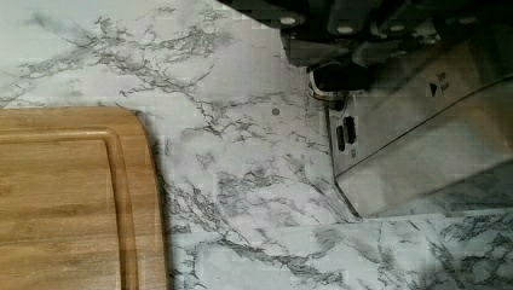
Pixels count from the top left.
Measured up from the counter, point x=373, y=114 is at 9.4 centimetres.
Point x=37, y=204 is 2.0 centimetres above the counter.
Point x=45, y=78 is 0.0 centimetres above the counter.
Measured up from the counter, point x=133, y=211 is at 2.0 centimetres.
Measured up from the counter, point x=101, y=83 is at 0.0 centimetres.
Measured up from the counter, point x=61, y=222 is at 2.0 centimetres.
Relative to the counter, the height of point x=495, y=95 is 16.1 centimetres.
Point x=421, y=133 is 12.7 centimetres above the counter.
